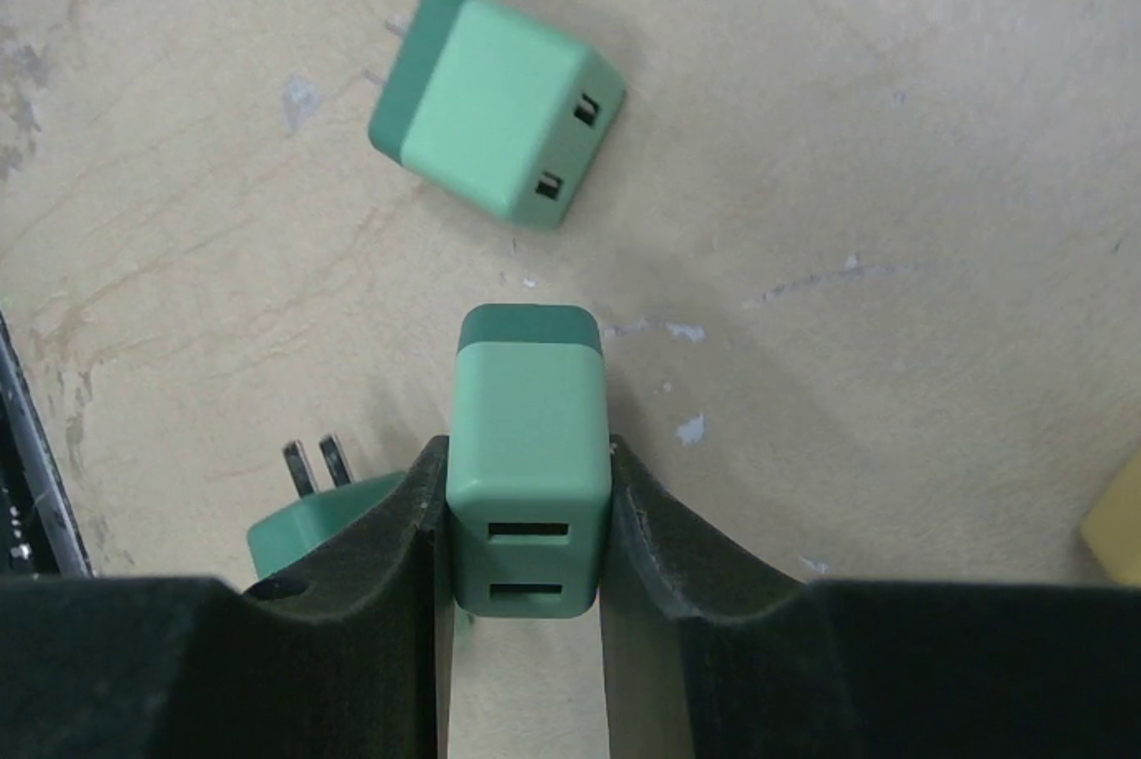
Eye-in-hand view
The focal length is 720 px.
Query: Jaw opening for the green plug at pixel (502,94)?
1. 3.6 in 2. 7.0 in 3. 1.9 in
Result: 3
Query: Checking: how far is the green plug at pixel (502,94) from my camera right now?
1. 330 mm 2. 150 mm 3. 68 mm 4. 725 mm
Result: 2
